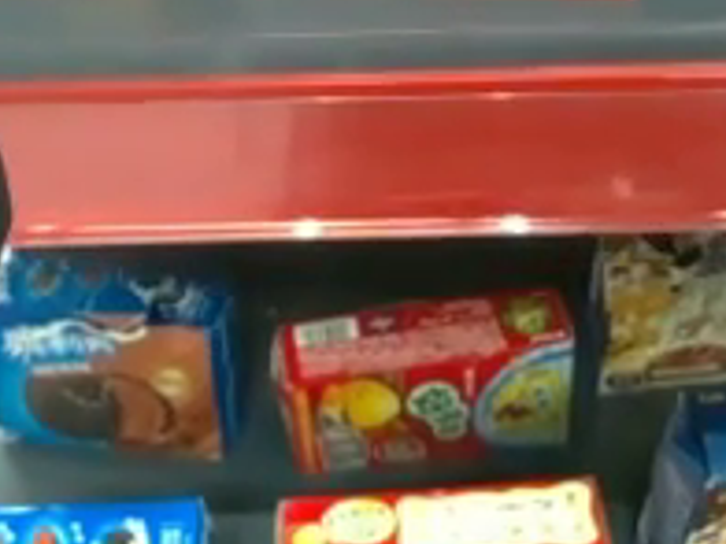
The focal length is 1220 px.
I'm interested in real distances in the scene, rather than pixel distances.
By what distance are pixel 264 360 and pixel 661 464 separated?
0.783 feet

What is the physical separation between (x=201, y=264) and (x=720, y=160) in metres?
0.38

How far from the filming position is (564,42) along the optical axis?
0.29 metres

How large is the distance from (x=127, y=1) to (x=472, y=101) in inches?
3.59

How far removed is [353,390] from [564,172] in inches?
13.57

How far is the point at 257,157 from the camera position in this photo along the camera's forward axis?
0.969 ft

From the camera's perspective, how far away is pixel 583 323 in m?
0.67

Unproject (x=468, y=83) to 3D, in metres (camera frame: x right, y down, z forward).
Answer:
(0.026, -0.045, 0.286)

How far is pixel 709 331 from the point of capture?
2.185 feet

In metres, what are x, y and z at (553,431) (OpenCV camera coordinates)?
(0.106, 0.087, 0.664)

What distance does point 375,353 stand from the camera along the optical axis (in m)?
0.61

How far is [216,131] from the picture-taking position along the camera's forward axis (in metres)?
0.29

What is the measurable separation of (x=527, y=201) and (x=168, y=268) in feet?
1.16

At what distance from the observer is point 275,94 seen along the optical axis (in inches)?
11.39

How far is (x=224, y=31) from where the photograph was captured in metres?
0.29

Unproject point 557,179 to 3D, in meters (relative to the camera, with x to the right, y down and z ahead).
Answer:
(0.048, -0.023, 0.295)

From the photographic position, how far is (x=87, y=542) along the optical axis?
56.2cm
